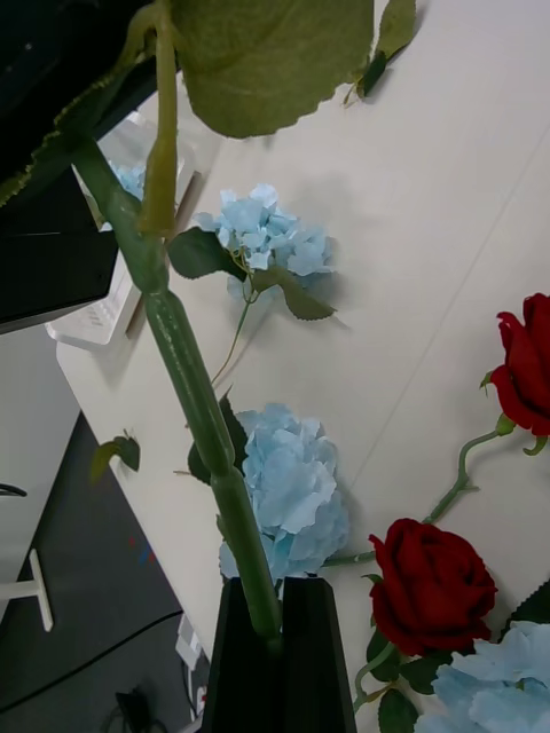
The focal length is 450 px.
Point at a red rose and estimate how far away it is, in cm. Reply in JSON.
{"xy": [429, 586], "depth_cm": 26.7}
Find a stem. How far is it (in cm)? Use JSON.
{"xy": [241, 322], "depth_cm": 55.2}
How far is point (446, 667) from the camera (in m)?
0.245
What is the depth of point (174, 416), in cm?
62.9
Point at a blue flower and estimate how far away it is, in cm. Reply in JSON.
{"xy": [289, 474], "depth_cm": 37.1}
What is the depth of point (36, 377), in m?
2.525
